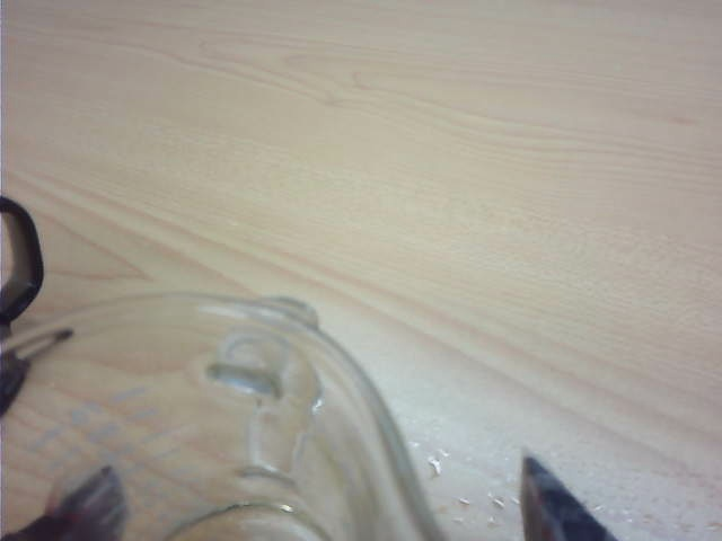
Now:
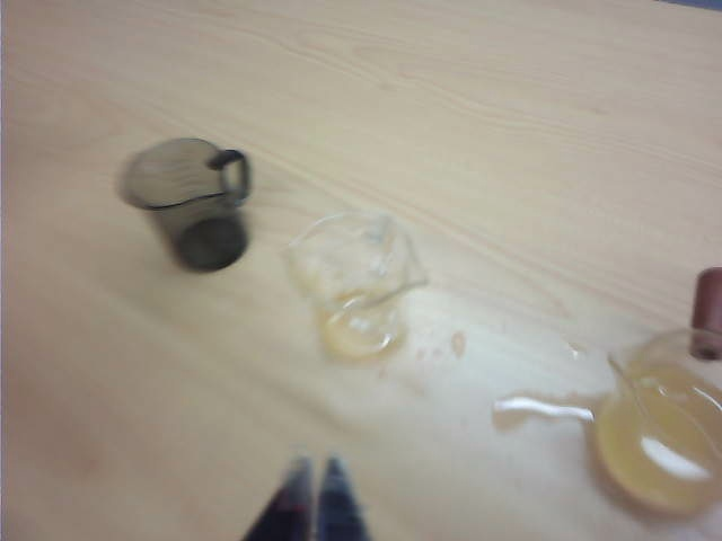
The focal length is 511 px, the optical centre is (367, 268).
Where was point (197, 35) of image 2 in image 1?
[53, 52]
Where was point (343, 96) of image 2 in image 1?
[263, 116]
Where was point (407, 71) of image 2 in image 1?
[366, 81]
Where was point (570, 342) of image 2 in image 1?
out of view
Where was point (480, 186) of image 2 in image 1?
[518, 249]
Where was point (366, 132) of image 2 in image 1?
[299, 167]
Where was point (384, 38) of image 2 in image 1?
[328, 45]
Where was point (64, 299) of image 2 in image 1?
out of view
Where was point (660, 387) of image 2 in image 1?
out of view
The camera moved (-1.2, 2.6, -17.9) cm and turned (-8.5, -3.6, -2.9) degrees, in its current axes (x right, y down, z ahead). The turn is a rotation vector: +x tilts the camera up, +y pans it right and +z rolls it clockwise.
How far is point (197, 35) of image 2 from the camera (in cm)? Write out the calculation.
In image 1: (53, 52)
Lens distortion: small
Without the rotation = (53, 52) rotated by (8.5, 3.6, 2.9) degrees = (87, -50)
Parallax in x = 87 − 197 = -110 px
Pixels from centre = 87 − 367 = -280 px
Depth = (focal length × move right − pixels from centre × move ahead) / parallax = (511 × (-1.2) − (-280) × (-17.9)) / (-110) = (-613.2 − 5012) / (-110) = -5625.2 / (-110) = 51.1 cm
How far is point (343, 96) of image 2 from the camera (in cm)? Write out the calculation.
In image 1: (263, 116)
Lens distortion: small
Without the rotation = (263, 116) rotated by (8.5, 3.6, 2.9) degrees = (301, 27)
Parallax in y = 27 − 96 = -69 px
Pixels from centre = 27 − 268 = -241 px
Depth = (focal length × move down − pixels from centre × move ahead) / parallax = (511 × 2.6 − (-241) × (-17.9)) / (-69) = (1328.6 − 4313.9) / (-69) = -2985.3 / (-69) = 43.3 cm
